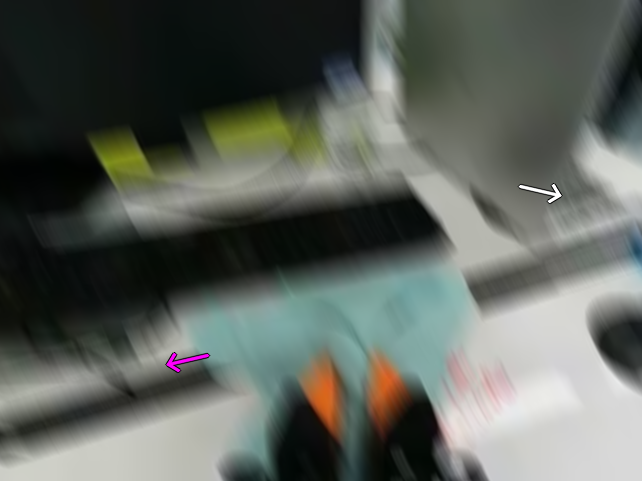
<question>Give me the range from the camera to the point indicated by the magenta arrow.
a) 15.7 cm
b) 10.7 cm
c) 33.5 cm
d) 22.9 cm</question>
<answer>c)</answer>
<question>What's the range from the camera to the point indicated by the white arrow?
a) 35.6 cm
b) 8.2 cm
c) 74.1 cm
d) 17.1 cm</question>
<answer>a)</answer>
